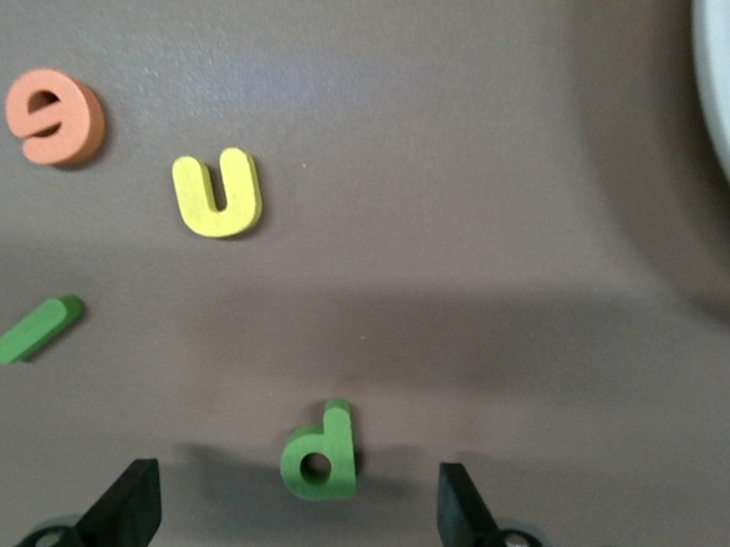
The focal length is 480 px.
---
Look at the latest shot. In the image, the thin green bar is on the left.
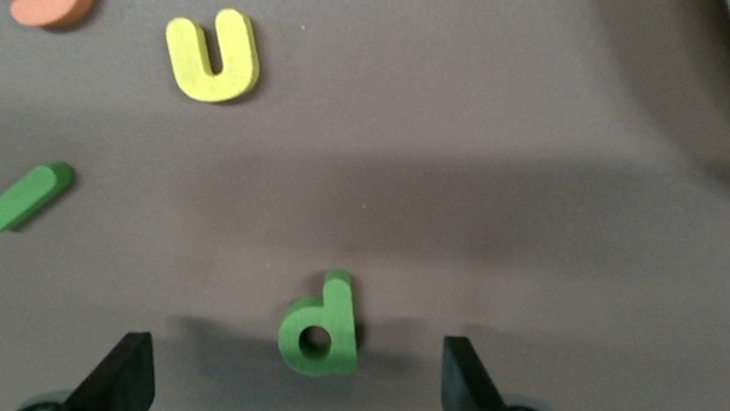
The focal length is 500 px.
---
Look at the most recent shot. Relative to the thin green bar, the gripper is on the right.
